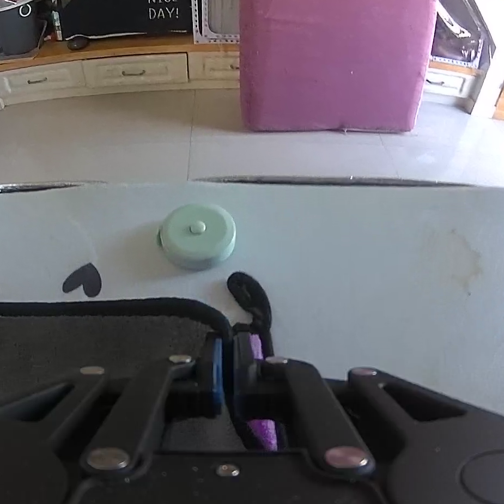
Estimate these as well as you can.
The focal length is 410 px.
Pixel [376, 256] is 0.0in above the tabletop.
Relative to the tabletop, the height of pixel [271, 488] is 5.9in.
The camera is 8.3in above the tabletop.
